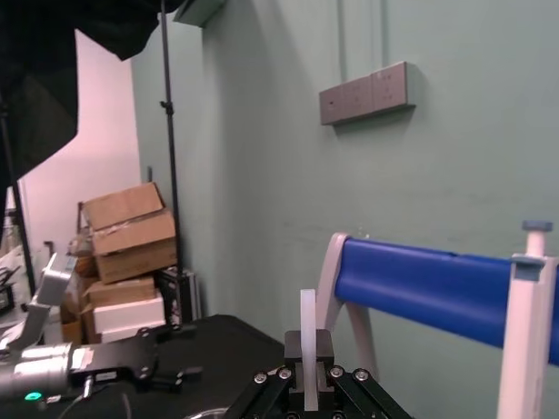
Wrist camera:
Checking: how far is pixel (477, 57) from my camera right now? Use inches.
25.2 inches
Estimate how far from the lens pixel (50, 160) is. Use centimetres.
224.4 centimetres
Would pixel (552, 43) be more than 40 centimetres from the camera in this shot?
yes
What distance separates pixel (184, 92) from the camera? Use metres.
1.785 metres
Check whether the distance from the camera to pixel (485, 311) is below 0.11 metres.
no
